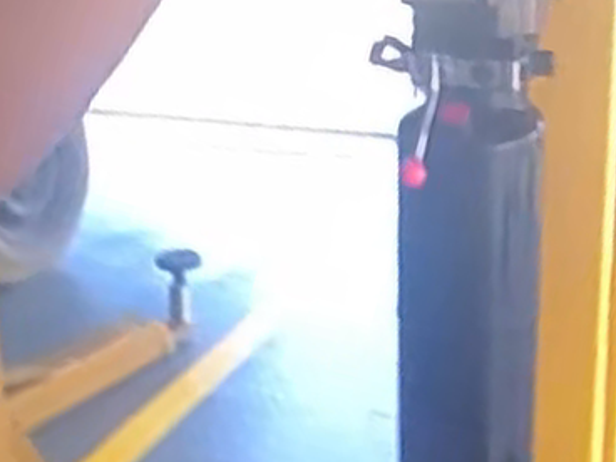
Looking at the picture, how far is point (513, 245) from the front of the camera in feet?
4.820

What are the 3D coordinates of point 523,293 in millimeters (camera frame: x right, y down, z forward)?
(263, 77, 1481)

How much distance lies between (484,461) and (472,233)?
28.0 centimetres

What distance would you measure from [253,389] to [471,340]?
148.2 cm

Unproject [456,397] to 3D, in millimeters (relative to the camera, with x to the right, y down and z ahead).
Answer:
(184, 207, 1512)

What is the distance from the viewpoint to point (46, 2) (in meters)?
0.341

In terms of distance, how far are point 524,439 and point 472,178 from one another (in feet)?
1.065

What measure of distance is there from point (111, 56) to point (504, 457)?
1213mm

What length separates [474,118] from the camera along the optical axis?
1419mm

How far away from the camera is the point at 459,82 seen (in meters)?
1.395

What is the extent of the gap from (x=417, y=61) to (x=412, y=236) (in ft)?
0.726

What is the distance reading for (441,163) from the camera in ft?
4.768

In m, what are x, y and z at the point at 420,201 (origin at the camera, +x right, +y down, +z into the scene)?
(0.137, -0.035, 1.475)

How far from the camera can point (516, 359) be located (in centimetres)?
148.8

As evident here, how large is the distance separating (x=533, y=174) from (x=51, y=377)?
5.378 ft

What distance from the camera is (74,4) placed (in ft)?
1.119

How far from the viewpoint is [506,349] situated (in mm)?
1492

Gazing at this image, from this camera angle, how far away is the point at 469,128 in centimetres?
143.1
